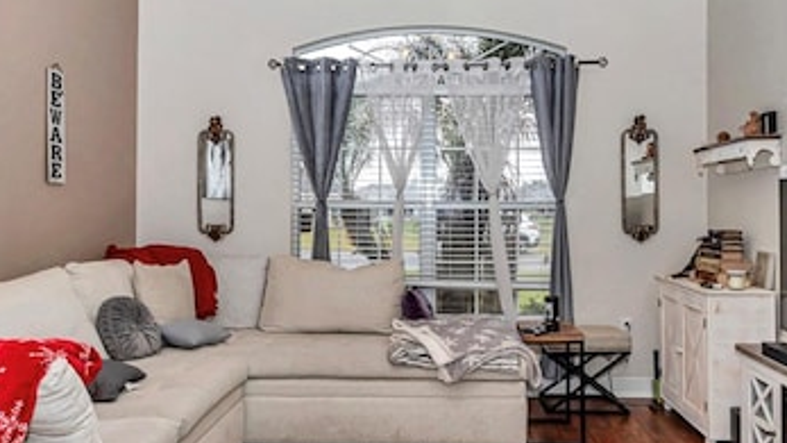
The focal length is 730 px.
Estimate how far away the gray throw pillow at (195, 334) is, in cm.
386.5
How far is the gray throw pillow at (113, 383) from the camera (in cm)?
292.4
